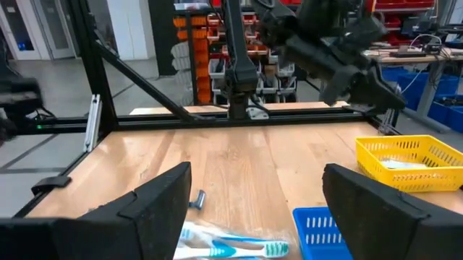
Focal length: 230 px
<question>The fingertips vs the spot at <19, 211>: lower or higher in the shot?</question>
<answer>higher</answer>
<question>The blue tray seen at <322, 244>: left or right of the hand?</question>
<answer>right</answer>
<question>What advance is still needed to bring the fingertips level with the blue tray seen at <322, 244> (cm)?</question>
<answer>13.1</answer>
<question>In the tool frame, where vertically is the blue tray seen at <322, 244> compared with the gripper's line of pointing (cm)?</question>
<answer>18.5 down</answer>
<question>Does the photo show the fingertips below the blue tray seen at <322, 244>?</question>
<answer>no</answer>
